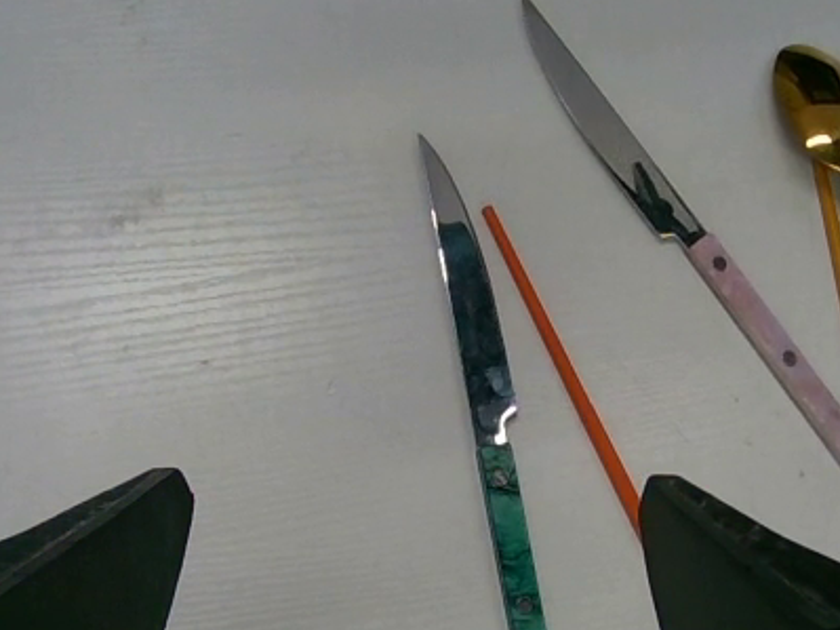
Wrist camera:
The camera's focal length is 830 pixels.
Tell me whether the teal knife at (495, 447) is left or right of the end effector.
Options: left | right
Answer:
right
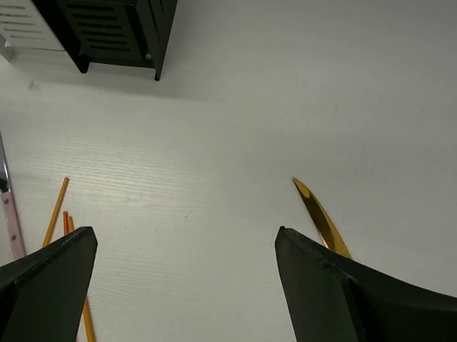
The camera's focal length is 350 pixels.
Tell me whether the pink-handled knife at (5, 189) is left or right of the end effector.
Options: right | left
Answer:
left
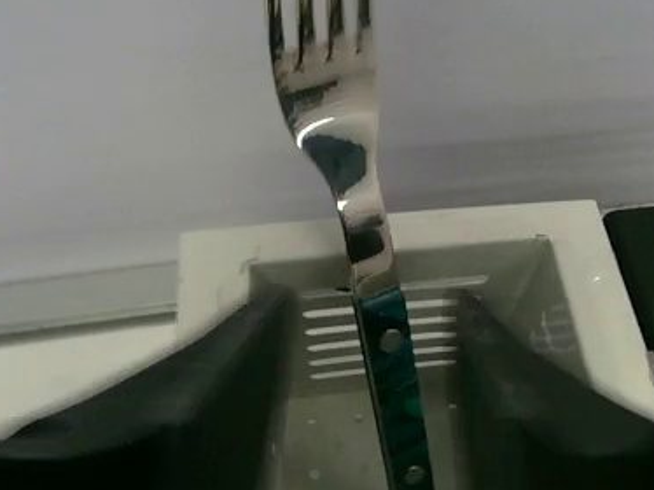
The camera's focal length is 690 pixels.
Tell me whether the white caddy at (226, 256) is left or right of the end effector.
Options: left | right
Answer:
left
